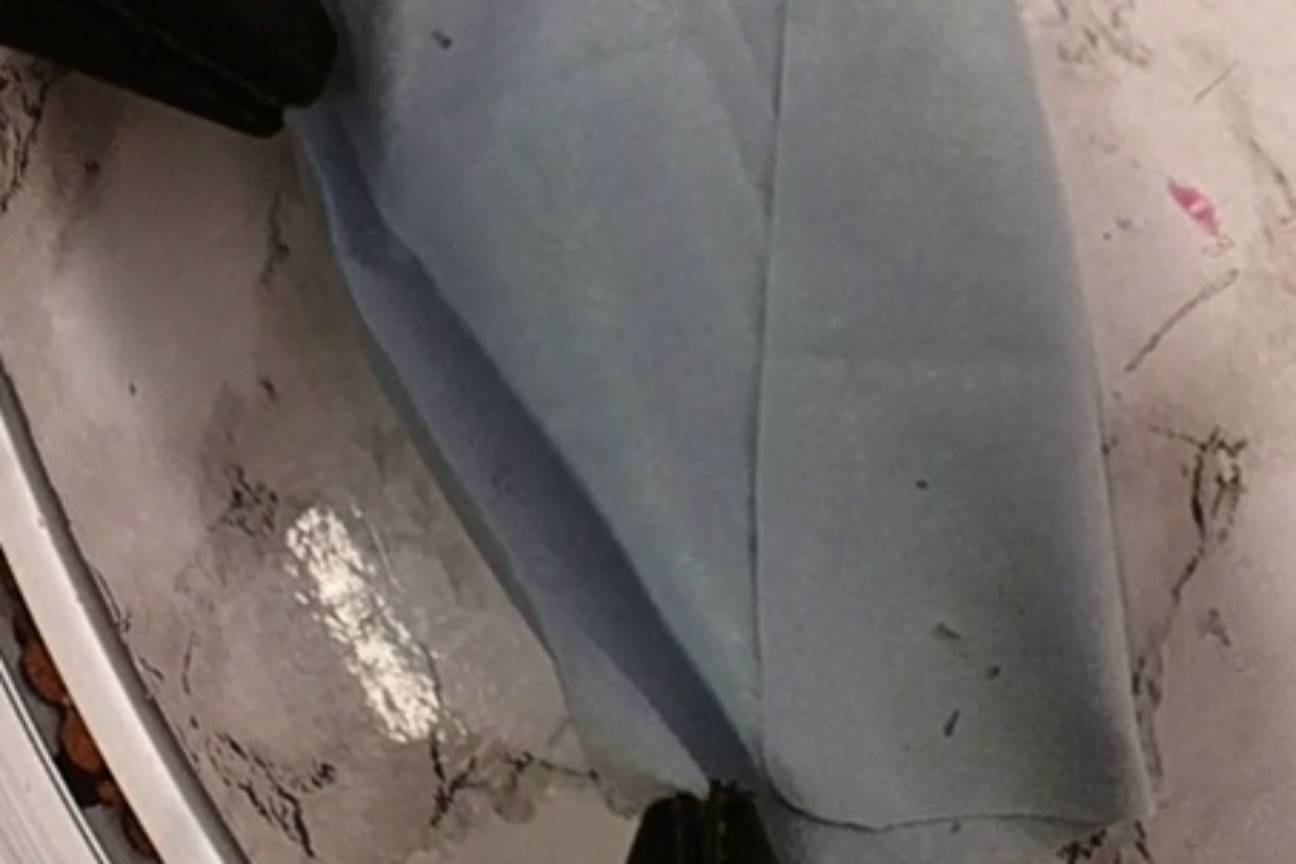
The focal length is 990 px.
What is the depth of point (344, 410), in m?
0.108
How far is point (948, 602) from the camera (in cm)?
10.7
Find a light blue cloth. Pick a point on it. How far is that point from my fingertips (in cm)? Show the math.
Where the fingertips would meet: at (697, 847), depth ≈ 9.4 cm
Light blue cloth: at (673, 138), depth ≈ 11.1 cm
Forward = object depth - fingertip depth = 11.1 - 9.4 = 1.7 cm
Right of the fingertips ≈ -0.3 cm
Down from the fingertips ≈ -7.6 cm
Straight-line distance = √(forward² + right² + down²) = √(1.7² + (-0.3)² + (-7.6)²) = 7.8 cm
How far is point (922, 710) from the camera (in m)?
0.106
